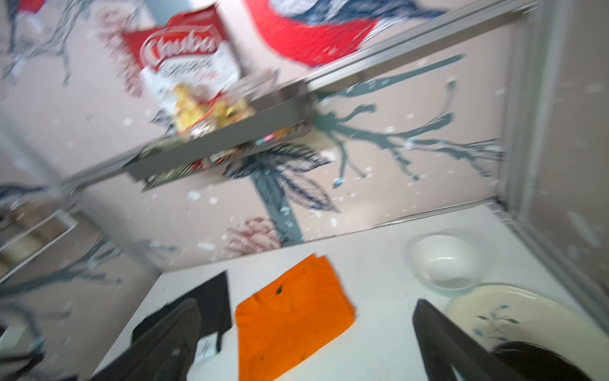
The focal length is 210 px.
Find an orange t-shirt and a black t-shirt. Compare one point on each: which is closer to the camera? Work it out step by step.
Orange t-shirt: at (301, 311), depth ≈ 50.4 cm
Black t-shirt: at (210, 295), depth ≈ 63.2 cm
Comparison: 50.4 < 63.2
Answer: orange t-shirt
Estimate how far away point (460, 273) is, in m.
0.452
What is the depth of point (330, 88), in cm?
48.8
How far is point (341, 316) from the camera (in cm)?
46.6
